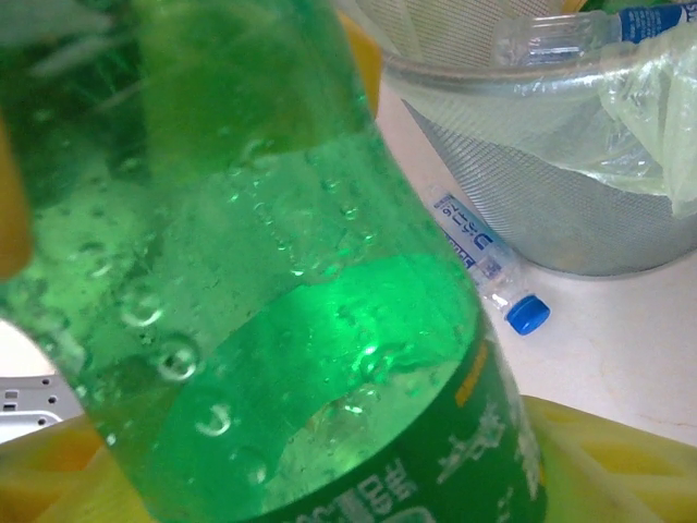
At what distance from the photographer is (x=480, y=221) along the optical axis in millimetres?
384

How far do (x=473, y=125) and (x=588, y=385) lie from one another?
0.870 ft

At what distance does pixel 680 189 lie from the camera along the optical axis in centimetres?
17.1

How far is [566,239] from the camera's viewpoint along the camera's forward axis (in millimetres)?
295

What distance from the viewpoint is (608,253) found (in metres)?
0.306

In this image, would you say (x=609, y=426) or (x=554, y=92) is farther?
(x=554, y=92)

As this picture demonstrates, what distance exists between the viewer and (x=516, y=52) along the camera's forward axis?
278 millimetres

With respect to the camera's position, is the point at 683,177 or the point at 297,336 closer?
the point at 297,336

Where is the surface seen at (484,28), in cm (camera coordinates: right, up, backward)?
(11.0, 18.6, -34.0)

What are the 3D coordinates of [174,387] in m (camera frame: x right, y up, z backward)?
(-0.024, -0.017, -0.058)

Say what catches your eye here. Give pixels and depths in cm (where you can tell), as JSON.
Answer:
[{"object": "green bottle", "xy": [294, 284]}, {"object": "blue cap", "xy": [528, 315], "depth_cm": 34.5}, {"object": "clear blue-labelled bottle", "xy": [566, 33]}]

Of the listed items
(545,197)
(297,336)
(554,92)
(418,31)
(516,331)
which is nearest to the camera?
(297,336)

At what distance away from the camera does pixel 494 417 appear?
6.1 cm

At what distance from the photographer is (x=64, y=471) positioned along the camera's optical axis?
6.7cm

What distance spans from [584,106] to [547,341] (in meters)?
0.274

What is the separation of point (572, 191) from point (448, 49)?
172 mm

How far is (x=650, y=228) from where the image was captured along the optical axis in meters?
0.262

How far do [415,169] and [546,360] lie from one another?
0.818 feet
